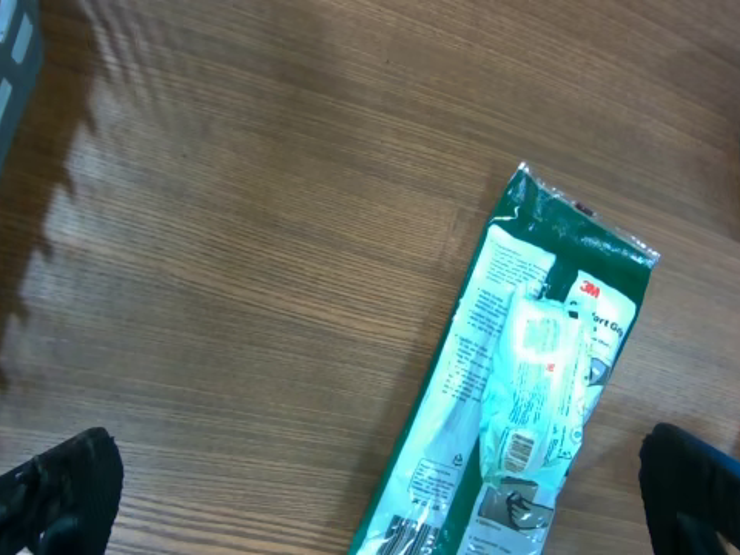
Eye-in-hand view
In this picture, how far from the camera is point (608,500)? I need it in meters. 0.361 meters
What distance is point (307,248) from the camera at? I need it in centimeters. 30.8 centimeters
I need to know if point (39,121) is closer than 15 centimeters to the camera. No
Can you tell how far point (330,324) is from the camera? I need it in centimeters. 31.1 centimeters
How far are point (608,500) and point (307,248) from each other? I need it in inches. 11.2 inches
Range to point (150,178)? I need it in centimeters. 28.6 centimeters
